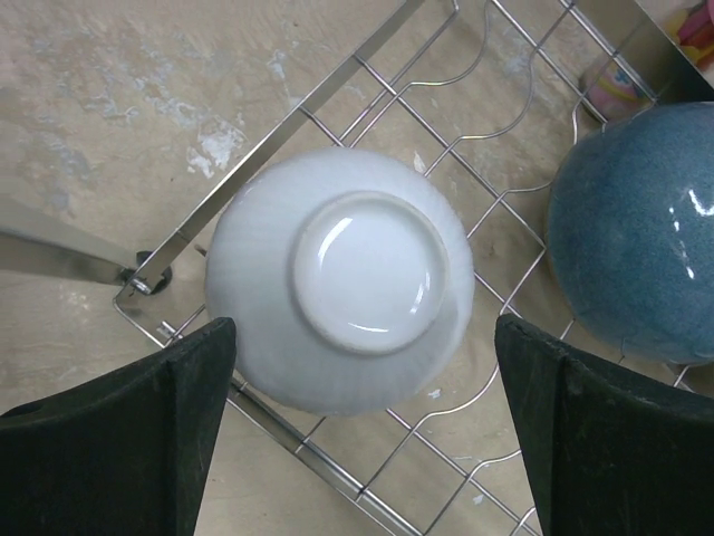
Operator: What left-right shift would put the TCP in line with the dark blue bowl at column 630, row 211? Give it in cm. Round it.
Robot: About 12 cm to the right, I think.
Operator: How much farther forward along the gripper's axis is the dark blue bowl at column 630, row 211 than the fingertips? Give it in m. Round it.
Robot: 0.06 m forward.
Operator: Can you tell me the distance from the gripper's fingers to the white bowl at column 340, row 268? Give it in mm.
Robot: About 35 mm straight-line.
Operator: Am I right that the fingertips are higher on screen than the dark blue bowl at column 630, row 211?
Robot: No.
